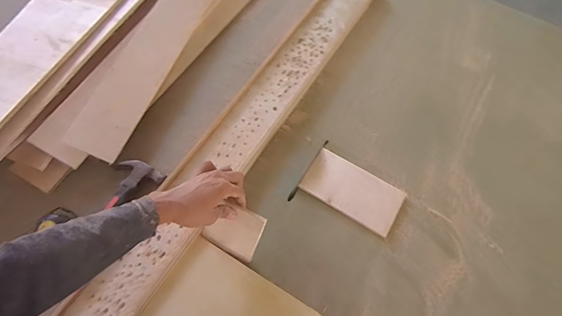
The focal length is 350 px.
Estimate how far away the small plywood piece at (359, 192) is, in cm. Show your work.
Edge pixels: (310, 166), (396, 217)
True size ≈ 19.8 cm
Size in pixels = √((396 - 310)² + (217 - 166)²) = 100 px
Distance = focal length · true size / size in pixels = 350 · 19.8 / 100 = 69.3 cm
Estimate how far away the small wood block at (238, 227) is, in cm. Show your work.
Edge pixels: (202, 228), (254, 252)
True size ≈ 9.9 cm
Size in pixels = √((254 - 202)² + (252 - 228)²) = 57 px
Distance = focal length · true size / size in pixels = 350 · 9.9 / 57 = 60.8 cm
